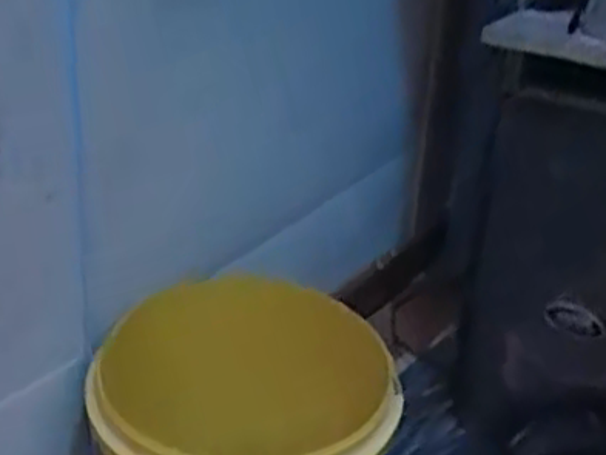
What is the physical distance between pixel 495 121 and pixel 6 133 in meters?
0.594

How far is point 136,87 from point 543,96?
45.1cm

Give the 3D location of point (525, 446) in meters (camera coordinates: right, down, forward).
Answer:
(0.239, 0.236, 1.042)

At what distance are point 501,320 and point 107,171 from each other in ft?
1.687

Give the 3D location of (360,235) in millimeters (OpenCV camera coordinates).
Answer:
(78, 10, 1303)

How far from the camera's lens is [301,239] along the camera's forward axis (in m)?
1.215

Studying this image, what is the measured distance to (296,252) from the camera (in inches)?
47.90

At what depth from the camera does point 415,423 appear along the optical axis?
4.068ft

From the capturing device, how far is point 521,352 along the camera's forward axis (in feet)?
3.533

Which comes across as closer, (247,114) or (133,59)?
(133,59)

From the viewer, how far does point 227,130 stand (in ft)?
3.338

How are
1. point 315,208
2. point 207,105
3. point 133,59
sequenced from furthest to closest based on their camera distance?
point 315,208 > point 207,105 > point 133,59

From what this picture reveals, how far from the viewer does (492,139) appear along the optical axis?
3.815ft

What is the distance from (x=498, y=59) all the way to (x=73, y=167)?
0.496 m

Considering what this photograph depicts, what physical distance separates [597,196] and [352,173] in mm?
341

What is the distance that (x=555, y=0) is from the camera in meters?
1.029

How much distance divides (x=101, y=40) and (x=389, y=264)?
74.0 cm

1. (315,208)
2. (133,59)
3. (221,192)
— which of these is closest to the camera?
(133,59)

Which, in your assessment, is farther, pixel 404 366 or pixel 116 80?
pixel 404 366

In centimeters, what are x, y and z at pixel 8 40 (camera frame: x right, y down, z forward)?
(-18.8, -11.9, 58.4)

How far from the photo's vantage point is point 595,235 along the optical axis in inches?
40.44

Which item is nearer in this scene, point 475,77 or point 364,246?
point 475,77

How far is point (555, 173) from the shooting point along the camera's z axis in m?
1.083
